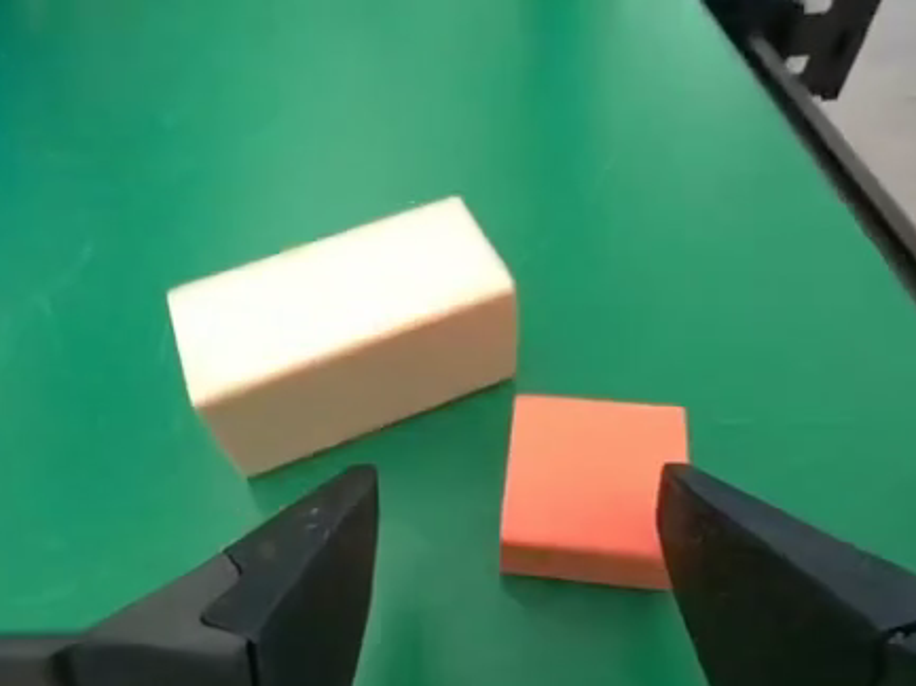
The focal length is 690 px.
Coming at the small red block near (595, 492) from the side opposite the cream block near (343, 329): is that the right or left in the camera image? right
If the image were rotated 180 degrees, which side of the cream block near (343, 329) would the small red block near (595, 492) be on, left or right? left
